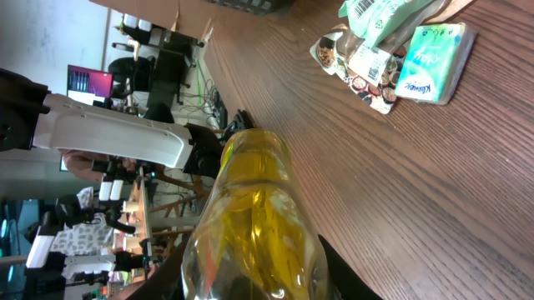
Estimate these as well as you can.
What's the physical length of the teal packet @ (442, 42)? No need to be exact.
8 cm

